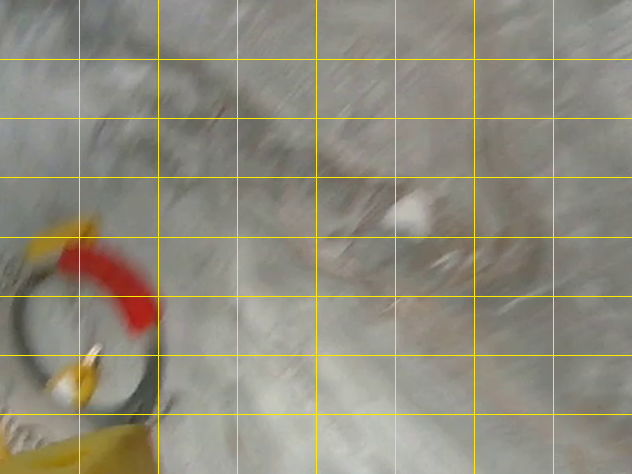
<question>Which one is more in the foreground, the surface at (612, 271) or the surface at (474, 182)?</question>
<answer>surface at (612, 271)</answer>
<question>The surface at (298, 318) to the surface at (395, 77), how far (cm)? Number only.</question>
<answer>11.5</answer>
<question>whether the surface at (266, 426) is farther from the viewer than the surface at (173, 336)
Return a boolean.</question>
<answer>False</answer>
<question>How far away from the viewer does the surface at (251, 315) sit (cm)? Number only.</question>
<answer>28.1</answer>
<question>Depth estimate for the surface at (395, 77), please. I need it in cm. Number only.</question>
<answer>28.8</answer>
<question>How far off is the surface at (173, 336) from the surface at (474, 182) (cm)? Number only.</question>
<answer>15.0</answer>
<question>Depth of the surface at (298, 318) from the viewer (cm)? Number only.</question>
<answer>26.7</answer>
